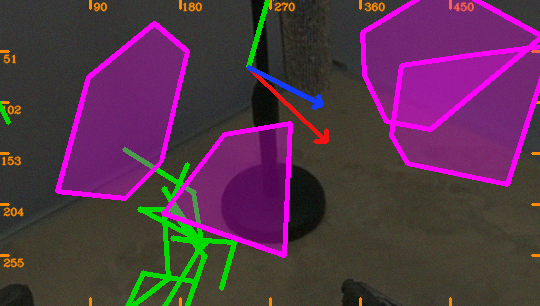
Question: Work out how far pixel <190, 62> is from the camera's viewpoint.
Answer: Its depth is about 80.6 cm.

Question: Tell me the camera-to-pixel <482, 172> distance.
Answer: I'd say 70.8 cm.

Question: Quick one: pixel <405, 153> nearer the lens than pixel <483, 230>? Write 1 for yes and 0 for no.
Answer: 0

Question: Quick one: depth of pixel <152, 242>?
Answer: It's roughly 63.4 cm from the lens.

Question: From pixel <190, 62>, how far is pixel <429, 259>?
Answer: About 38.9 cm.

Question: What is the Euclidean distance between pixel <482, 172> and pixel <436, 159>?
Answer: Best guess: 5.0 cm.

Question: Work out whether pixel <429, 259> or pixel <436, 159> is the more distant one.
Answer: Probably pixel <436, 159>.

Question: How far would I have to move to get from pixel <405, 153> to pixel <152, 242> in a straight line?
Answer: About 30.8 cm.

